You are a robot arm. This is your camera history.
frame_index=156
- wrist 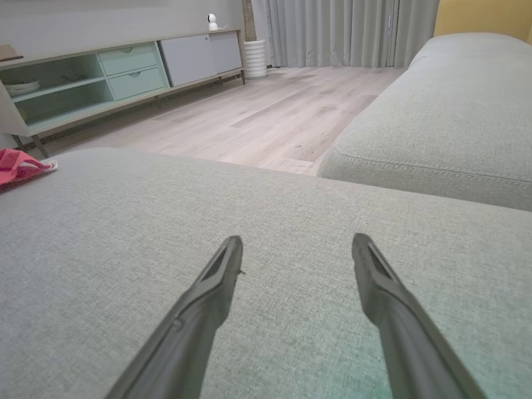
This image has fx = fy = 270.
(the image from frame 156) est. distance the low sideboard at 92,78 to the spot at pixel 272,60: 2.5 m
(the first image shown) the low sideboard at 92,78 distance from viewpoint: 1.9 m
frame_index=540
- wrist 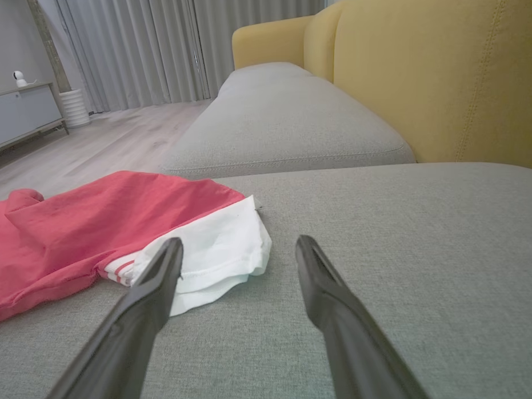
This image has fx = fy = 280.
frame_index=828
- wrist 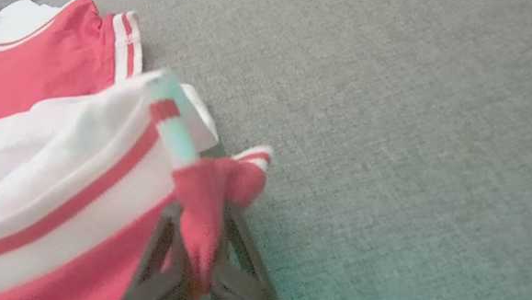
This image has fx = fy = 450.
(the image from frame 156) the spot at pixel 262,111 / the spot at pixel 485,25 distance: 1.7 m
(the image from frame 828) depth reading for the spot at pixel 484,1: 0.2 m
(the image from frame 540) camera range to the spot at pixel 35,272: 0.2 m
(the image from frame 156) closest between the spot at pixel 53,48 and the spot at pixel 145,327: the spot at pixel 145,327
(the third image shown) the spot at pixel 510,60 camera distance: 0.2 m
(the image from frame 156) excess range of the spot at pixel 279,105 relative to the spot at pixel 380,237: 1.9 m
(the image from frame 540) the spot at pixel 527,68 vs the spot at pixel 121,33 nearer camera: the spot at pixel 527,68
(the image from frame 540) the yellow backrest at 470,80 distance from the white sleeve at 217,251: 0.5 m
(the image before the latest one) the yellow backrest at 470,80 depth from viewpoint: 0.5 m
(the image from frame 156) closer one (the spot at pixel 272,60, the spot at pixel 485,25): the spot at pixel 485,25
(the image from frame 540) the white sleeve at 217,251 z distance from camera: 0.2 m
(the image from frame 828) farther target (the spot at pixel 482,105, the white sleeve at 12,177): the spot at pixel 482,105
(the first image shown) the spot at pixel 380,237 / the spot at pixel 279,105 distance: 2.0 m
